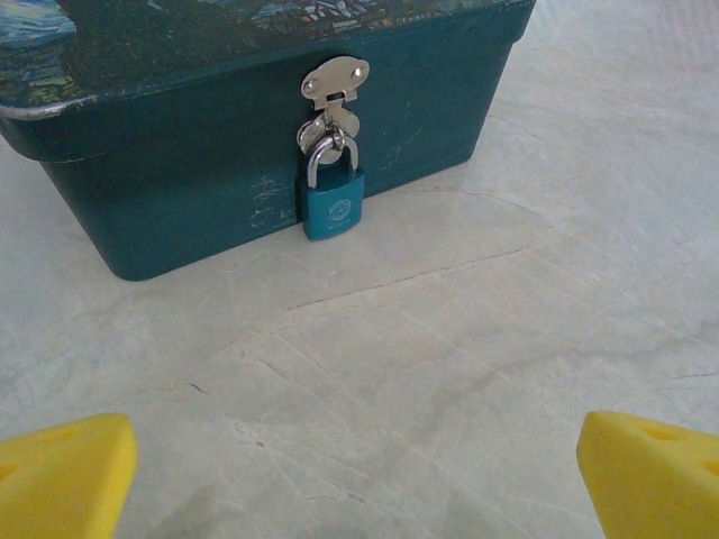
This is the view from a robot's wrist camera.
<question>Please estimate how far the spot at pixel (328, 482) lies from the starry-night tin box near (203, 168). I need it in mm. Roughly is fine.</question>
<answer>101 mm</answer>
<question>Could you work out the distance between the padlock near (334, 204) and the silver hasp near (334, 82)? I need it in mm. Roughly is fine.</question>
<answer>46 mm</answer>
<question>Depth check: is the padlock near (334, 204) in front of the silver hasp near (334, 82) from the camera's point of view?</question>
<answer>No</answer>
